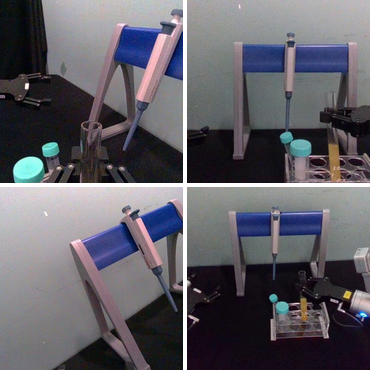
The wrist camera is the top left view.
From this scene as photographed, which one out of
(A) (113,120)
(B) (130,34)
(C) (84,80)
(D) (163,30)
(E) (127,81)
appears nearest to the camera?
(D) (163,30)

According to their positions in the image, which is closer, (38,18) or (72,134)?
(72,134)

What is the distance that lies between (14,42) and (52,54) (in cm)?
21.0

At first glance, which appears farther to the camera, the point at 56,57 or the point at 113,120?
the point at 56,57

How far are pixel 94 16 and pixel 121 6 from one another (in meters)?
0.126

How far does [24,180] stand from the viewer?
179 mm

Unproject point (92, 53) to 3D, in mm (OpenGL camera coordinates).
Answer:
(4, 138, -640)

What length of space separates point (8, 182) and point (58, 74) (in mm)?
670

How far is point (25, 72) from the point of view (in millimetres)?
1012

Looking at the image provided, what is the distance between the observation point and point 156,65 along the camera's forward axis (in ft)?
0.845

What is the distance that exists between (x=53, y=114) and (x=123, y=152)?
0.823ft

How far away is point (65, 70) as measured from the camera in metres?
0.859

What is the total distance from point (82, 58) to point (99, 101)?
35.7 cm

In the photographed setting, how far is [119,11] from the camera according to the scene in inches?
19.57

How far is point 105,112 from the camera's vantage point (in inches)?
22.42

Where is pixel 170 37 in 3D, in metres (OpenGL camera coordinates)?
(0.108, 0.074, -0.247)

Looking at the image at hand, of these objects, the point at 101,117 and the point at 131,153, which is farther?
the point at 101,117

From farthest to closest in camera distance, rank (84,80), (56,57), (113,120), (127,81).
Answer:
(56,57)
(84,80)
(113,120)
(127,81)

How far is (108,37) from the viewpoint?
1.819 feet

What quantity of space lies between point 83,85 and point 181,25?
0.523 metres

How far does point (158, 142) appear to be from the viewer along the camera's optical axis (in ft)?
1.452

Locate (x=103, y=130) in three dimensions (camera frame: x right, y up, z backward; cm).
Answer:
(2.9, -10.2, -45.3)

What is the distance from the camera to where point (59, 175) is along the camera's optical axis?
0.126 meters
